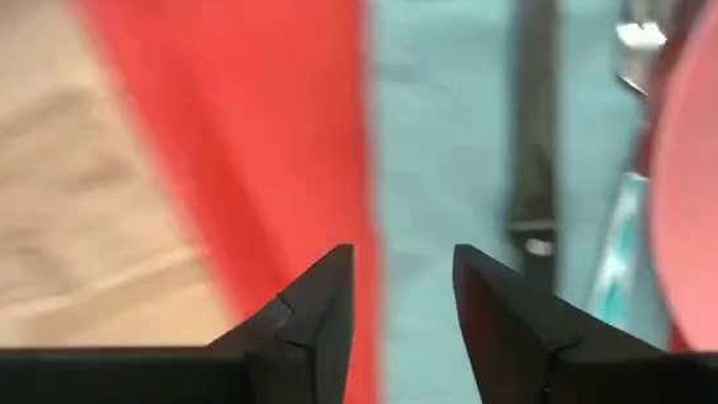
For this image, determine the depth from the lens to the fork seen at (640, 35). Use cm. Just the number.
14.5
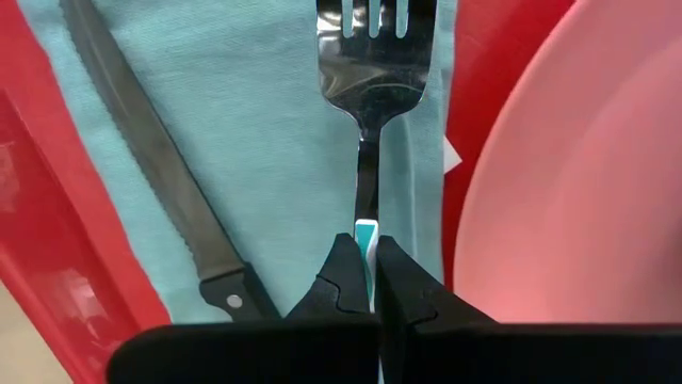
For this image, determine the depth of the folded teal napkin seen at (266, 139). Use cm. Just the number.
13.1
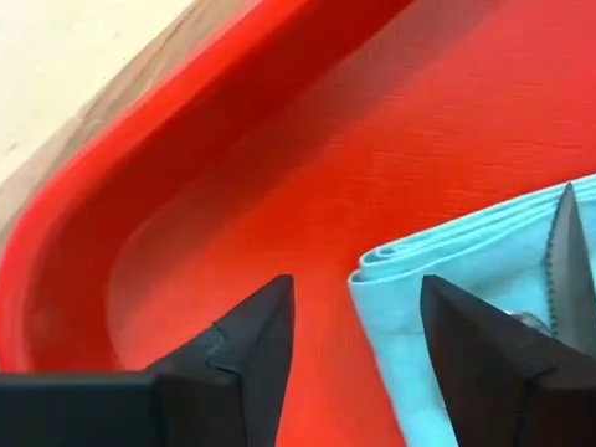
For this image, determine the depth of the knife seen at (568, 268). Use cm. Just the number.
12.1
